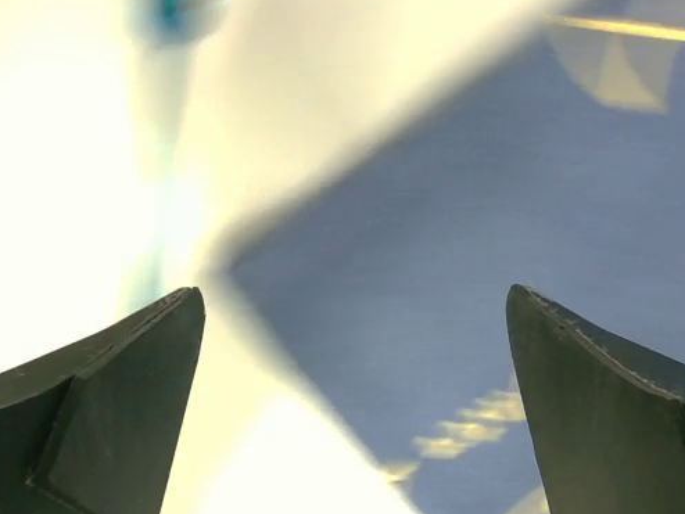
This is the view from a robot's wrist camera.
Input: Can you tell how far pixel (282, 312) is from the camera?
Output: 24.7 cm
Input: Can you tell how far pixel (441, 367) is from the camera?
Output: 26.0 cm
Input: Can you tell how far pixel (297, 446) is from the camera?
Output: 27.4 cm
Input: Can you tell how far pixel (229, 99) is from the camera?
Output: 21.6 cm
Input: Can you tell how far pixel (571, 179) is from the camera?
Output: 23.2 cm
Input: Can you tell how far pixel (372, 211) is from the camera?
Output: 23.2 cm
